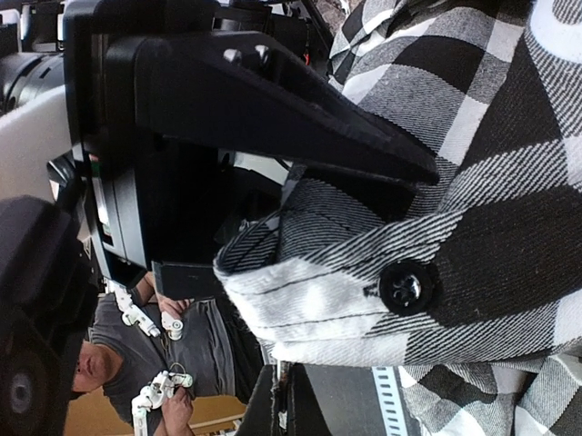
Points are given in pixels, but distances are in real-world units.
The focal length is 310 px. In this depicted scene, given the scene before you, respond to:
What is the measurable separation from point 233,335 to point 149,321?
0.938 feet

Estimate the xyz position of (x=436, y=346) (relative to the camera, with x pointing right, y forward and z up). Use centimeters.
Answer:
(3.4, 5.9, -2.8)

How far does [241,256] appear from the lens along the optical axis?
81 mm

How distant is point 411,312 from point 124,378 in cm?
108.3

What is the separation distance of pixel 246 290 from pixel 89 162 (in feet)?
0.184

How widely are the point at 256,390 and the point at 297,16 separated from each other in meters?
0.474

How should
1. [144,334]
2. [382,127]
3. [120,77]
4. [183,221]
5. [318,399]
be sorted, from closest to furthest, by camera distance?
[120,77] < [382,127] < [183,221] < [318,399] < [144,334]

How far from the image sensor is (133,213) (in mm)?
80

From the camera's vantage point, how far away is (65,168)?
84 mm

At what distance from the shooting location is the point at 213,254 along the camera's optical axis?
95 mm

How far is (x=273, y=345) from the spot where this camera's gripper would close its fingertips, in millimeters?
23

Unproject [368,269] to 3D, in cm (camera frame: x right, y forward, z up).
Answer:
(1.8, 6.4, -1.1)

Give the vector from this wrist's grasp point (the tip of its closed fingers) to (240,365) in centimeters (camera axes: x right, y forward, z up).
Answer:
(-13.3, 81.7, -41.6)

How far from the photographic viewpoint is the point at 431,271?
6.1 centimetres

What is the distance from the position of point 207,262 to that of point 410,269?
5.8 centimetres

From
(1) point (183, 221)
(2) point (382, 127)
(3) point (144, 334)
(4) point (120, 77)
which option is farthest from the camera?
(3) point (144, 334)

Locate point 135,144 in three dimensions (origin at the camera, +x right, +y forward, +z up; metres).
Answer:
(-0.035, 0.068, 0.018)

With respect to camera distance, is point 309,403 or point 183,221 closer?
point 309,403

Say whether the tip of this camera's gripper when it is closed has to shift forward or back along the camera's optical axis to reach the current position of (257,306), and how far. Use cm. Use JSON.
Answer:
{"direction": "back", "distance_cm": 1.8}

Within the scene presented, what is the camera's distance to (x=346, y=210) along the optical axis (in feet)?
0.295

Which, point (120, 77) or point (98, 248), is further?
point (98, 248)

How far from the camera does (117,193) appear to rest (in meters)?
0.078

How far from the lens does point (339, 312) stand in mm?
68

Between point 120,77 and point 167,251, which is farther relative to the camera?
point 167,251

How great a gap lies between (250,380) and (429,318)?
3.212 ft

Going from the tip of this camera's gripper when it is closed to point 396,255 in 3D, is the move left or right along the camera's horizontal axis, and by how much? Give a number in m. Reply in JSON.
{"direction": "right", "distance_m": 0.024}

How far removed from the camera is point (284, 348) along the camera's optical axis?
0.252ft
